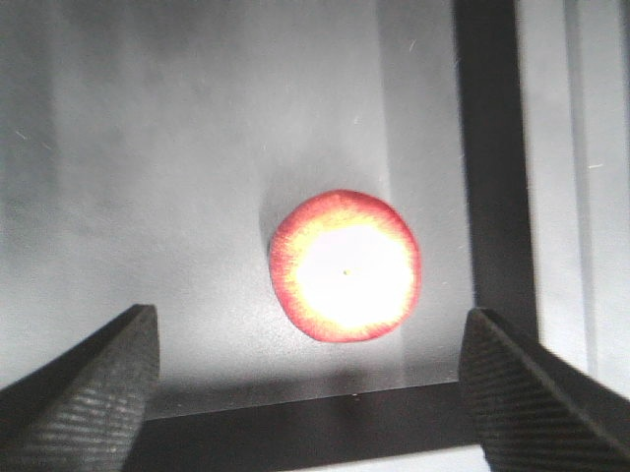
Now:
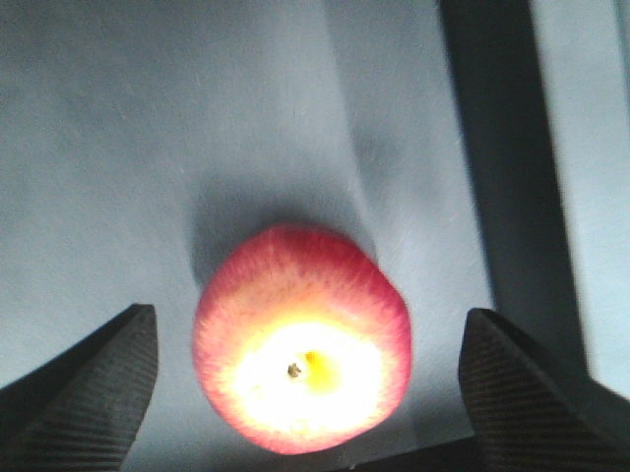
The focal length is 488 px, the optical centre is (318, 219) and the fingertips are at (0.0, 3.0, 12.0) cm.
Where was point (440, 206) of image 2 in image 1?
[443, 201]
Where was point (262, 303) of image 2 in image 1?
[331, 225]
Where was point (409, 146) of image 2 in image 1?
[426, 155]
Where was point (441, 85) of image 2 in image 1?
[453, 116]
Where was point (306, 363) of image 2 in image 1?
[355, 269]
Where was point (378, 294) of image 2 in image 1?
[405, 233]
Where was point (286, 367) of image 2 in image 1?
[342, 270]
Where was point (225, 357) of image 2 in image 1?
[303, 258]
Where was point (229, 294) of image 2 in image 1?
[308, 219]
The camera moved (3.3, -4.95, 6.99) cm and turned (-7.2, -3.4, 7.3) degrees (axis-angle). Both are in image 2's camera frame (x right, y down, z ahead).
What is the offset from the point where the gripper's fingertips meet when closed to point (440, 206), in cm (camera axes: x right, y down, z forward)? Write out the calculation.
Same point in image 1: (443, 201)
Lens distortion: small
Without the rotation = (443, 201) rotated by (7.2, 3.4, -7.3) degrees = (469, 120)
Disparity in y = 120 − 206 = -86 px
Pixels from centre = 120 − 219 = -99 px
Depth = (focal length × move down − pixels from centre × move ahead) / disparity = (488 × (-4.95) − (-99) × 6.99) / (-86) = (-2415.6 − (-692.01)) / (-86) = -1723.59 / (-86) = 20.0 cm
Right of the camera = (x − centre x) × depth / focal length = (440 − 318) × 20.0 / 488 = 5.0 cm
Down from the camera = (y − centre y) × depth / focal length = (206 − 219) × 20.0 / 488 = -0.5 cm
From the fingertips = (right, down, depth) − fingertips = (5.0, -0.5, 20.0) − (0.0, 3.0, 12.0) = (5.0, -3.5, 8.0) cm
Would closing now pinch that exact spot? no
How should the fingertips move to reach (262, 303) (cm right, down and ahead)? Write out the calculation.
Same point in image 1: (331, 225)
Lens distortion: small
Without the rotation = (331, 225) rotated by (7.2, 3.4, -7.3) degrees = (357, 160)
Disparity in y = 160 − 303 = -143 px
Pixels from centre = 160 − 219 = -59 px
Depth = (focal length × move down − pixels from centre × move ahead) / disparity = (488 × (-4.95) − (-59) × 6.99) / (-143) = (-2415.6 − (-412.41)) / (-143) = -2003.19 / (-143) = 14.0 cm
Right of the camera = (x − centre x) × depth / focal length = (262 − 318) × 14.0 / 488 = -1.6 cm
Down from the camera = (y − centre y) × depth / focal length = (303 − 219) × 14.0 / 488 = 2.4 cm
From the fingertips = (right, down, depth) − fingertips = (-1.6, 2.4, 14.0) − (0.0, 3.0, 12.0) = (-1.6, -0.6, 2.0) cm
Would closing now pinch that exact spot? no
